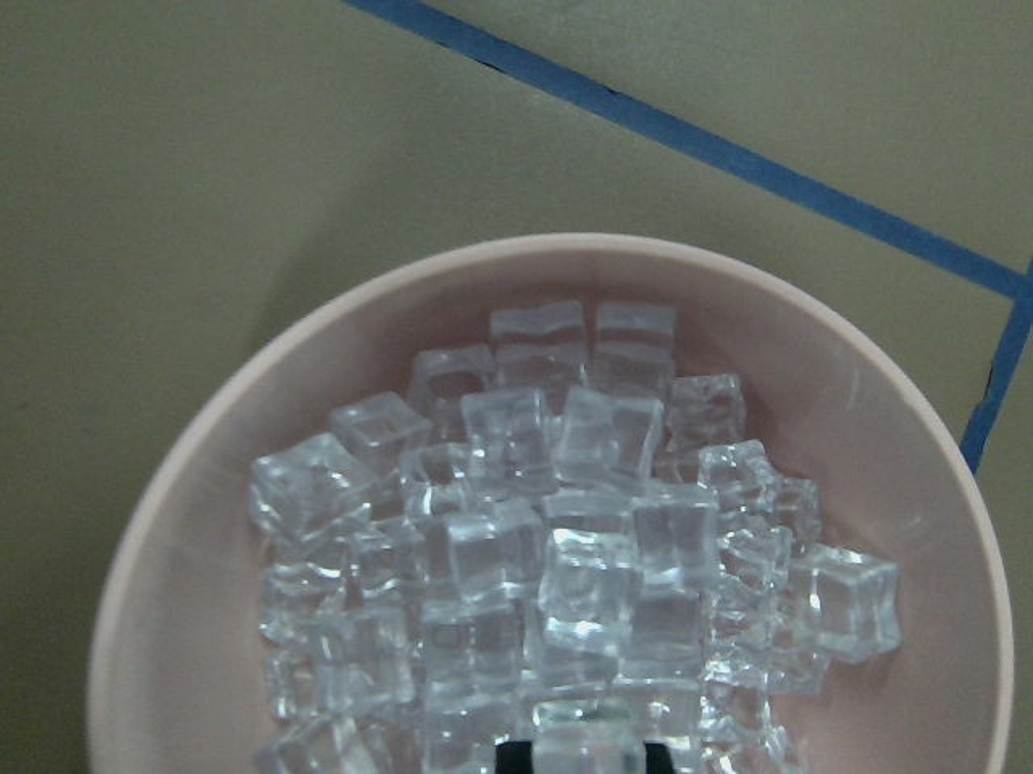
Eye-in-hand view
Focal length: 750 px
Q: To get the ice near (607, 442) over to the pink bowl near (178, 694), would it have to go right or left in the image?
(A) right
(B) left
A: B
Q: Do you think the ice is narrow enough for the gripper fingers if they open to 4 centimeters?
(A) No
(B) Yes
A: B
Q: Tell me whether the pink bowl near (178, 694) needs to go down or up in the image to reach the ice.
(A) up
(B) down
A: A
